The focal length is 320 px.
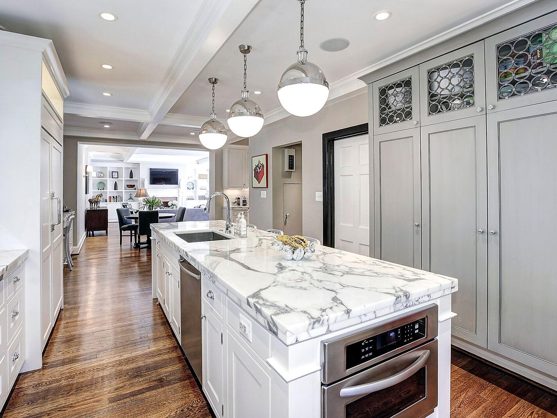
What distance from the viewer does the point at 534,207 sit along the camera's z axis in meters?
1.95

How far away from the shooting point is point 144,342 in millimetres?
2684

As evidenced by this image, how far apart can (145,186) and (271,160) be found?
30.1 ft

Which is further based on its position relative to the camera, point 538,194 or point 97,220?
point 97,220

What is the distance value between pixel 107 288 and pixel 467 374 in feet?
13.5

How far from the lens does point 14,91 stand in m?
2.08

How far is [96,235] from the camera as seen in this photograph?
938 centimetres

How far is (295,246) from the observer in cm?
177

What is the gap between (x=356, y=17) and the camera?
225cm

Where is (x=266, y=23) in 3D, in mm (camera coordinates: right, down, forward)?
(-89, -1359, 2316)

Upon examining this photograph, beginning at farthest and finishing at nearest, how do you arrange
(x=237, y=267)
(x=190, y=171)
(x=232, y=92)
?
(x=190, y=171)
(x=232, y=92)
(x=237, y=267)

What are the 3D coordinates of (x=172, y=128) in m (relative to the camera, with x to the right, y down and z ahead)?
(-2.14, -1.63, 6.39)

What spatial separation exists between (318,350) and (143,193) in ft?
38.6

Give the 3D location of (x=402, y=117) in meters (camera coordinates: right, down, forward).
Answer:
(1.09, -0.80, 2.76)

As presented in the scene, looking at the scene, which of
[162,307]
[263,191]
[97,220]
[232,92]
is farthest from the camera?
[97,220]

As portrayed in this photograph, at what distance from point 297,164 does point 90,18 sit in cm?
379

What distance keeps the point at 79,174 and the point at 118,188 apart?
6.02 meters

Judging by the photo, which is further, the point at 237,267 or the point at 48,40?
the point at 48,40

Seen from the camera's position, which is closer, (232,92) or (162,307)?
(162,307)

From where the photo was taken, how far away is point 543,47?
1890mm

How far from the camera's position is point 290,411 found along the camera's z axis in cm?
97

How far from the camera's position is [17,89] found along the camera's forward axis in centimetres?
208

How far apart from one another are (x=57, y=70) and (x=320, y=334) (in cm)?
296
